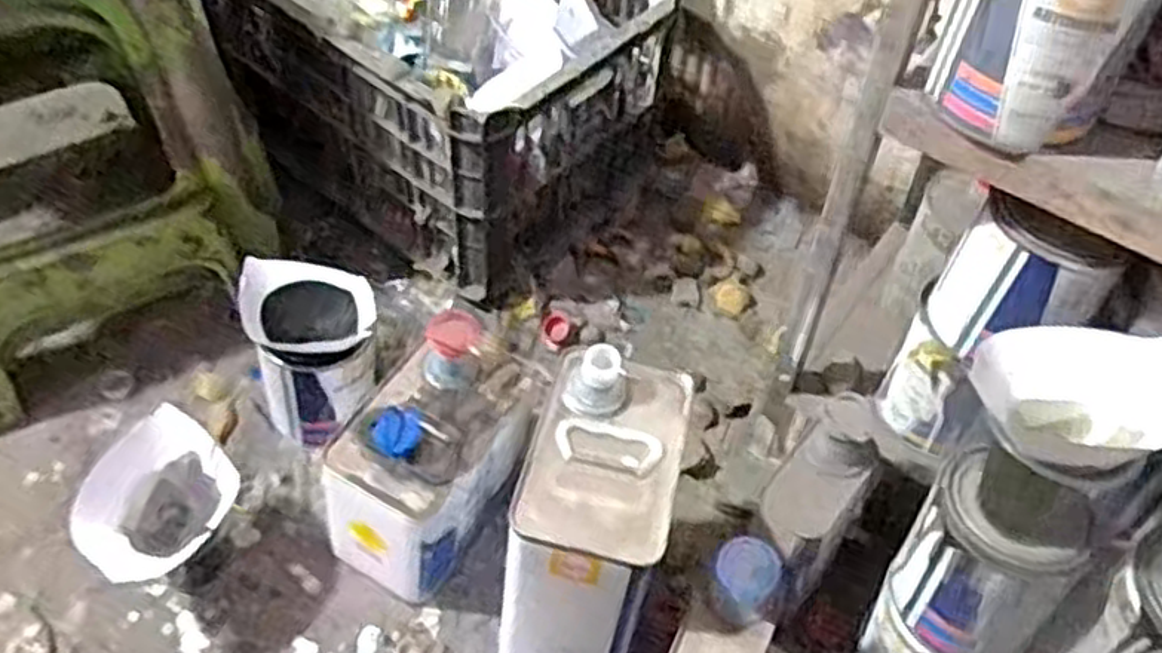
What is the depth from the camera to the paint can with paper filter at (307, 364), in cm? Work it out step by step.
Edges: (306, 261), (306, 449)
True span parallel to the image plane ≈ 17.7 cm
Span in pixels = 449 - 261 = 188 px
Focal length ≈ 980 px
Distance = focal length · true span / span in pixels = 980 · 17.7 / 188 = 92.3 cm
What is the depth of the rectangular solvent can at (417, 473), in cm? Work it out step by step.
Edges: (495, 335), (349, 567)
True span parallel to the image plane ≈ 24.1 cm
Span in pixels = √((495 - 349)² + (567 - 335)²) = 274 px
Distance = focal length · true span / span in pixels = 980 · 24.1 / 274 = 86.2 cm
